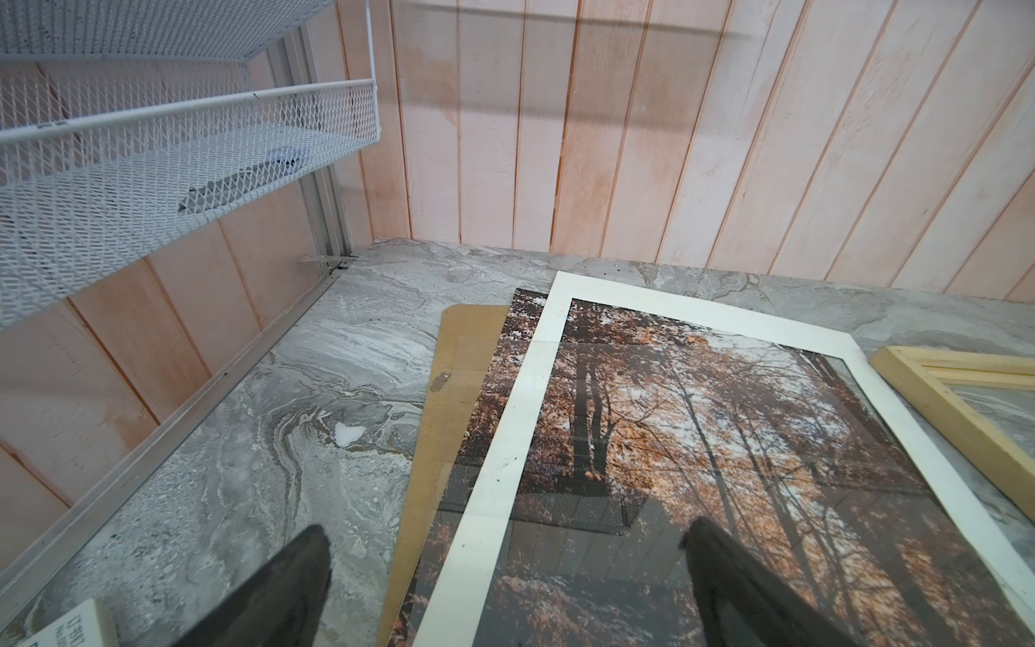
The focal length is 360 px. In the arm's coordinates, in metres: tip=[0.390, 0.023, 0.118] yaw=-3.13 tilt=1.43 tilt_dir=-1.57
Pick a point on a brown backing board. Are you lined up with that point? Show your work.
Brown backing board: pixel (453, 404)
Spot straight below the gripper: below the image
Error right in the image ≈ -0.033 m
Error up in the image ≈ 0.147 m
Image right, in the arm's axes = (cos(yaw), sin(yaw)) = (cos(-3.13), sin(-3.13)) = (-1.000, -0.012)
Image up, in the arm's axes = (-sin(yaw), cos(yaw)) = (0.012, -1.000)
Move = error right * image right + error up * image up = -0.033 * (-1.000, -0.012) + 0.147 * (0.012, -1.000) = (0.035, -0.147) m
Target = tip + move = (0.390, 0.023) + (0.035, -0.147) = (0.425, -0.124) m
Distance to move = sqrt(0.035^2 + (-0.147)^2) = 0.151 m
Lined up (within 0.02 m)? 0.151 >= 0.02, so no
